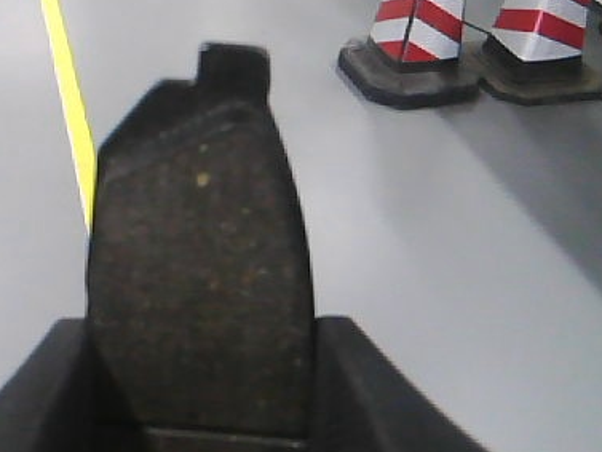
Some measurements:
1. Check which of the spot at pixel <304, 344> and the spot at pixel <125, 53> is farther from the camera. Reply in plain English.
It would be the spot at pixel <125, 53>.
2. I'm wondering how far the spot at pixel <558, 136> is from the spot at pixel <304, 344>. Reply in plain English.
Around 2.21 meters.
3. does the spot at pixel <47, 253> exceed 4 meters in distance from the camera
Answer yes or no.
no
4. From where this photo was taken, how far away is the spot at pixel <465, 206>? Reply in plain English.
1.93 meters or so.
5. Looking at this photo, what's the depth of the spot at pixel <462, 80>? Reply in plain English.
Approximately 2.31 meters.
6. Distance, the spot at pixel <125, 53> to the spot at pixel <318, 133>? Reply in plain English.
About 0.68 meters.
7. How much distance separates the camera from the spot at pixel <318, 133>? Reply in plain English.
I'd estimate 2.11 meters.
